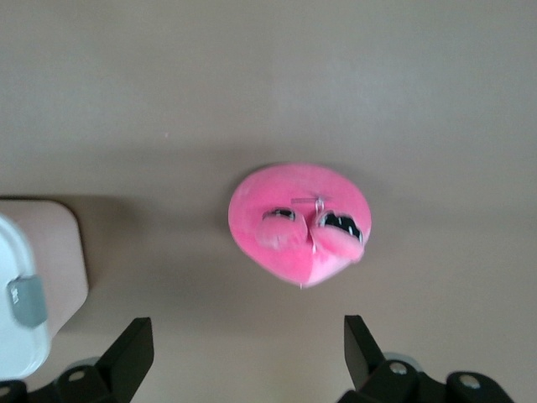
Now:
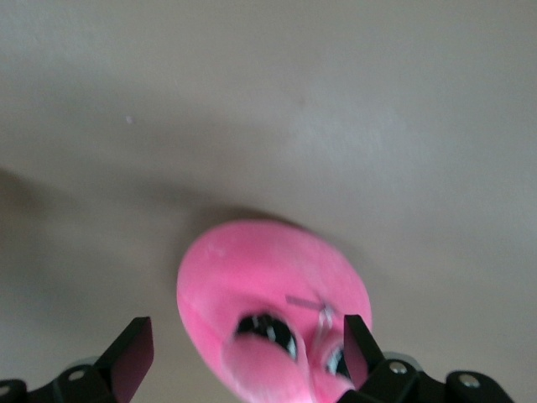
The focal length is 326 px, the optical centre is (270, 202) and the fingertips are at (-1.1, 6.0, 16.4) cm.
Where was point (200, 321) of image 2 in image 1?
[245, 234]
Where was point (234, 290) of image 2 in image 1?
[258, 206]
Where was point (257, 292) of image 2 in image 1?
[271, 202]
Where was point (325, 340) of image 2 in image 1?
[319, 214]
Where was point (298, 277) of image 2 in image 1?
[296, 187]
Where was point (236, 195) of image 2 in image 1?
[250, 160]
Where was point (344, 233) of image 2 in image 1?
[336, 159]
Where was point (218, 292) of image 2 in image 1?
[250, 212]
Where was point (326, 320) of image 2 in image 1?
[320, 205]
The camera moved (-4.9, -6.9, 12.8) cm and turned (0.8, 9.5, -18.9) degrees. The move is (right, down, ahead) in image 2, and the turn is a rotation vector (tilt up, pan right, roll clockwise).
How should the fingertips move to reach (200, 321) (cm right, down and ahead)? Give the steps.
In image 1: (245, 234)
Lens distortion: small
With the camera's turn undone = (245, 234) rotated by (-0.8, -9.5, 18.9) degrees = (180, 220)
Parallax in y = 220 - 321 = -101 px
Pixels from centre = 220 - 202 = 18 px
Depth = (focal length · move down - pixels from centre · move ahead) / parallax = (326 · (-6.9) - 18 · 12.8) / (-101) = (-2249.4 - 230.4) / (-101) = -2479.8 / (-101) = 24.6 cm
Right of the camera = (x - centre x) · depth / focal length = (200 - 270) · 24.6 / 326 = -5.3 cm
Down from the camera = (y - centre y) · depth / focal length = (321 - 202) · 24.6 / 326 = 9.0 cm
From the fingertips = (right, down, depth) - fingertips = (-5.3, 9.0, 24.6) - (-1.1, 6.0, 16.4) = (-4.2, 3.0, 8.2) cm
Would the fingertips close on that exact spot? no
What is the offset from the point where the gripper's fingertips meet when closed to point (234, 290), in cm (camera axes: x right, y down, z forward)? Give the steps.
In image 1: (258, 206)
Lens distortion: small
With the camera's turn undone = (258, 206) rotated by (-0.8, -9.5, 18.9) degrees = (203, 197)
Parallax in y = 197 - 290 = -93 px
Pixels from centre = 197 - 202 = -5 px
Depth = (focal length · move down - pixels from centre · move ahead) / parallax = (326 · (-6.9) - (-5) · 12.8) / (-93) = (-2249.4 - (-64)) / (-93) = -2185.4 / (-93) = 23.5 cm
Right of the camera = (x - centre x) · depth / focal length = (234 - 270) · 23.5 / 326 = -2.6 cm
Down from the camera = (y - centre y) · depth / focal length = (290 - 202) · 23.5 / 326 = 6.3 cm
From the fingertips = (right, down, depth) - fingertips = (-2.6, 6.3, 23.5) - (-1.1, 6.0, 16.4) = (-1.5, 0.3, 7.1) cm
Would the fingertips close on that exact spot? no
